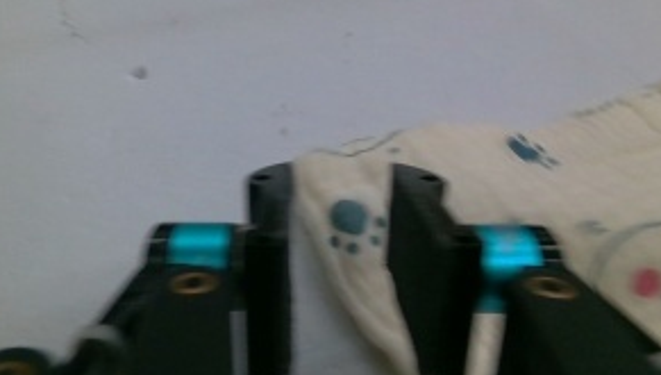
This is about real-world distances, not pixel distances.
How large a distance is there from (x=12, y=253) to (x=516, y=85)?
0.182 meters

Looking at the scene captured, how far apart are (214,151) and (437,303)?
10.2 centimetres

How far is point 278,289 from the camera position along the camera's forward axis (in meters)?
0.074

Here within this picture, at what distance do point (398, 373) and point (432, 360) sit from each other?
0.044m

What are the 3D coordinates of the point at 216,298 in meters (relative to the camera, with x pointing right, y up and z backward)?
(-0.015, -0.015, -0.064)

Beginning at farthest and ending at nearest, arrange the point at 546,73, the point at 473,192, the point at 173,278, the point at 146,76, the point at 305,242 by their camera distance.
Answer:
the point at 546,73 → the point at 146,76 → the point at 473,192 → the point at 305,242 → the point at 173,278

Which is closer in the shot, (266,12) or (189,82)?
(189,82)

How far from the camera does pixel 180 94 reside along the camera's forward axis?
0.172 meters

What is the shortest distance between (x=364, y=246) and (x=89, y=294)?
7.2 centimetres

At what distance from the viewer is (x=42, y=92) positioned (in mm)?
164

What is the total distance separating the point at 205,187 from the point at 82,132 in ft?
0.154

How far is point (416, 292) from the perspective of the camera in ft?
0.275

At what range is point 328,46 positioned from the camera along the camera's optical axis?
7.79 inches

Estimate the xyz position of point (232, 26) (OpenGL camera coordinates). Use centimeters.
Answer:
(-4.0, 6.6, -20.0)

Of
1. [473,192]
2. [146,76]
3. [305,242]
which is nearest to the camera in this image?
[305,242]

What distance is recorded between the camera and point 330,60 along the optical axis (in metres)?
0.193

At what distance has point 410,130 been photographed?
171mm

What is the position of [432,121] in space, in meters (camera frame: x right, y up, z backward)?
(0.036, 0.023, -0.178)

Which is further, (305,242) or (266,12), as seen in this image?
(266,12)

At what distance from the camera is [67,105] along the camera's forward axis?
16.2 centimetres

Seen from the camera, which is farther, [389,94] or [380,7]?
[380,7]

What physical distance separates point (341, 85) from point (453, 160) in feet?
0.167

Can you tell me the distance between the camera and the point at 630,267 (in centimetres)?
13.1
